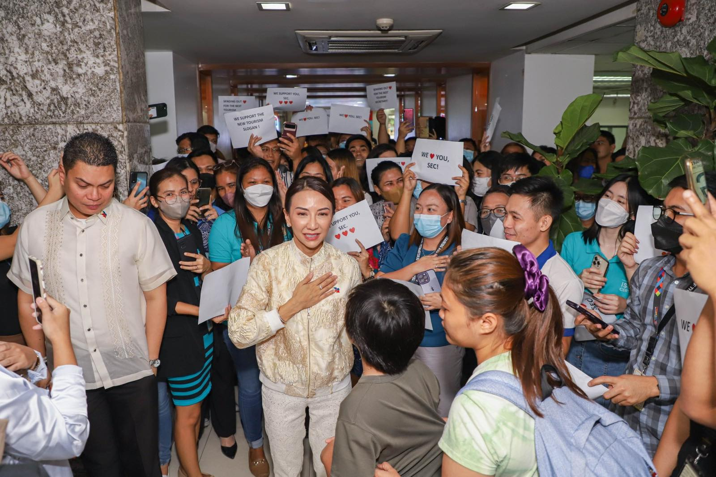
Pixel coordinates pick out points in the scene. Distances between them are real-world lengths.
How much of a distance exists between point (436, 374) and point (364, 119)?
428 cm

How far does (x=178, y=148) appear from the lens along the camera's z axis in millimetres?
5473

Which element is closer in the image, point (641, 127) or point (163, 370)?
point (163, 370)

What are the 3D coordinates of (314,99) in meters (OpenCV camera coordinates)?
(-1.58, -5.11, 18.39)

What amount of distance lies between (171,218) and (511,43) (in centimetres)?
575

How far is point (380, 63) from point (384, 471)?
26.3 ft

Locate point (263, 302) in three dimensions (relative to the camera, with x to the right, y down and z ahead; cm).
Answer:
(-39, 26, 206)

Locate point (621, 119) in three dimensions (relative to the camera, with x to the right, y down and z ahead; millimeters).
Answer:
(10132, -4588, 19312)

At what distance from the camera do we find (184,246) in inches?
103

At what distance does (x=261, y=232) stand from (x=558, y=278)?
1.64 meters

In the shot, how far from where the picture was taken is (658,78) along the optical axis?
119 inches

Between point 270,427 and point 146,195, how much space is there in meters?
1.61

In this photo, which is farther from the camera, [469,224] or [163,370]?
[469,224]

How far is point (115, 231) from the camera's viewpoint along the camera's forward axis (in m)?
2.13

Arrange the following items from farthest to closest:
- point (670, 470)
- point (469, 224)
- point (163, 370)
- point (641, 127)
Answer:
point (641, 127) > point (469, 224) > point (163, 370) > point (670, 470)

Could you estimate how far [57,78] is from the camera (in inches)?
119

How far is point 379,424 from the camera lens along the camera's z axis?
149 centimetres

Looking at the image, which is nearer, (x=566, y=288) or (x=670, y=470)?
(x=670, y=470)

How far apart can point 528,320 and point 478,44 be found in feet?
21.2

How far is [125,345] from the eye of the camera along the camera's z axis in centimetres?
216

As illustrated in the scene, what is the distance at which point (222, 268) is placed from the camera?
2314 mm

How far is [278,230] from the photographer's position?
9.61 ft

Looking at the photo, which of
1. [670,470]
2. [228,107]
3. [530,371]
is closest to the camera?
[530,371]
